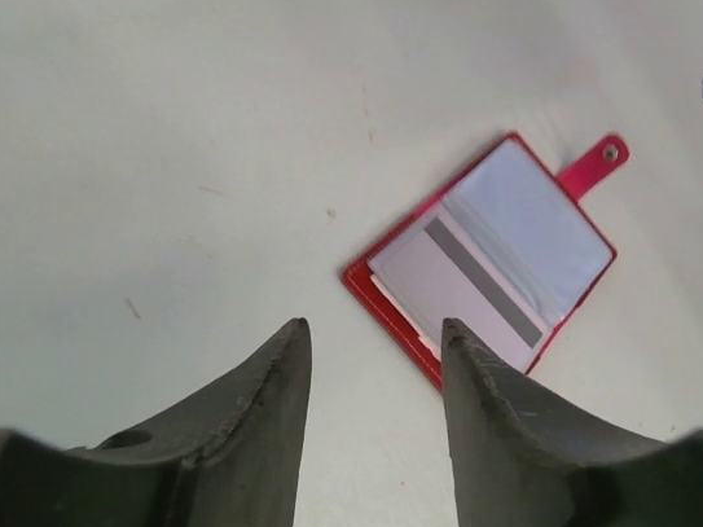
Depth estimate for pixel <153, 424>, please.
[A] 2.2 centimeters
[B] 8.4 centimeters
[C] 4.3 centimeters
B
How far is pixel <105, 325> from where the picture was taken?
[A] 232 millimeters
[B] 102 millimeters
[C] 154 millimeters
A
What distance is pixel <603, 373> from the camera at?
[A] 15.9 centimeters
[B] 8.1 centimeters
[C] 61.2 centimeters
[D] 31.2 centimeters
D
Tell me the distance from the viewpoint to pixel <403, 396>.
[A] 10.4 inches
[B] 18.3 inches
A
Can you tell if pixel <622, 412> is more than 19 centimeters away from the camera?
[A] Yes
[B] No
A
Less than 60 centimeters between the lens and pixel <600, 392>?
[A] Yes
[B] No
A
